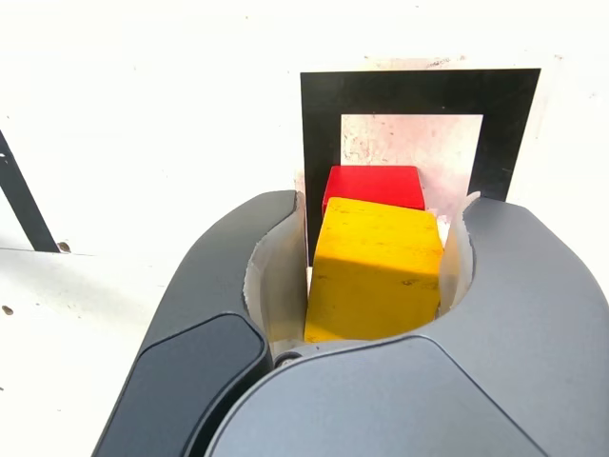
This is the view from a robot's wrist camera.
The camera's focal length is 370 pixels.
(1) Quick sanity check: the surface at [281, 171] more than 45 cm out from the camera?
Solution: No.
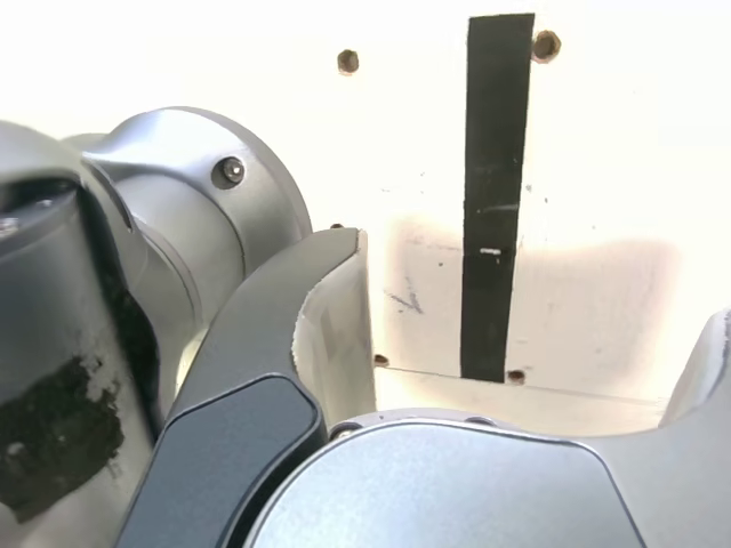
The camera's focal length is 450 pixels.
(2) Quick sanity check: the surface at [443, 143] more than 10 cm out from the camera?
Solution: Yes.
